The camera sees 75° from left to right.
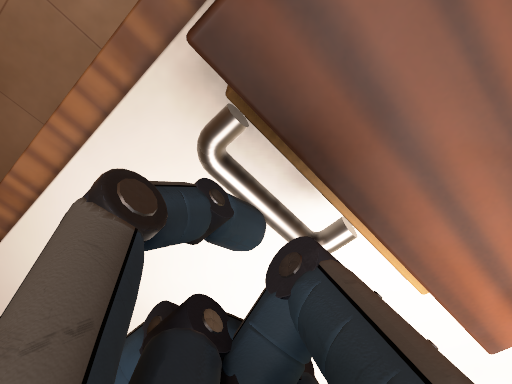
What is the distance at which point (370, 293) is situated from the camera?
6.5cm

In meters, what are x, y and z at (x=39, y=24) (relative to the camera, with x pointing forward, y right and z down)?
(0.892, -0.576, -0.445)

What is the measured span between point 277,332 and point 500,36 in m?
0.088

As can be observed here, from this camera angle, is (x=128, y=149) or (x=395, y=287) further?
(x=395, y=287)

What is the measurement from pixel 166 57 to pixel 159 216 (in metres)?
0.165

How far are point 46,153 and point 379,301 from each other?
0.280 m

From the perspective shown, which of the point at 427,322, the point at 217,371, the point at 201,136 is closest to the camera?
the point at 217,371

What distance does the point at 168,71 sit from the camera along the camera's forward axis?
0.217m

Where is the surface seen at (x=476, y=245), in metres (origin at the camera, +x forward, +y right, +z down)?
(0.116, 0.076, 0.018)

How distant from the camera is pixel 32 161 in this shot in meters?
0.268

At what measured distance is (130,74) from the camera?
23.2cm

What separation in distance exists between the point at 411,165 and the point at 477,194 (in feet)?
0.082

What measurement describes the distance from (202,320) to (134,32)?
0.204 metres

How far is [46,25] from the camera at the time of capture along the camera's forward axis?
893 mm

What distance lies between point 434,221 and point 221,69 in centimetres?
8.3

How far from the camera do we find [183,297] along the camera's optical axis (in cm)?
33.1

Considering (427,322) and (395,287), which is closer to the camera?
(395,287)

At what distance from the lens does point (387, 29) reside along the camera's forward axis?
0.080 meters

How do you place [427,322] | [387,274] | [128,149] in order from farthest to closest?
[427,322] → [387,274] → [128,149]

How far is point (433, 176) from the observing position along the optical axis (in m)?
0.101

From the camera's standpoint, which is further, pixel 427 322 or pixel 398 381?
pixel 427 322

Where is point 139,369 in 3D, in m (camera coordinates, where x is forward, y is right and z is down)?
(0.067, -0.023, 0.035)

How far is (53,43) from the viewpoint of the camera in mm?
917
